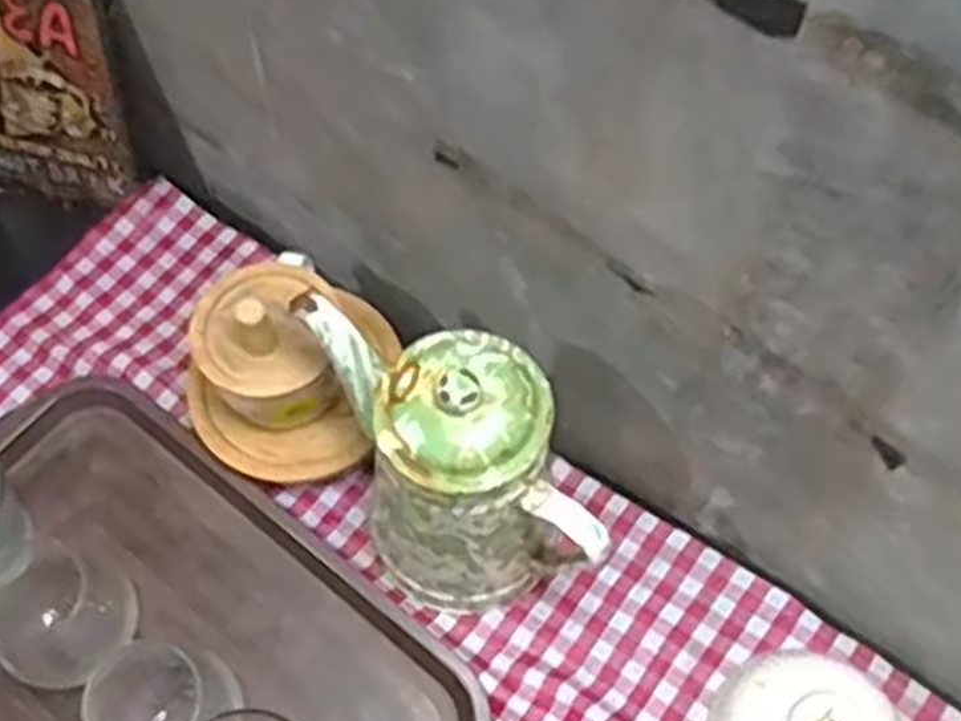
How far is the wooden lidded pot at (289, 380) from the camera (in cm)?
70.8
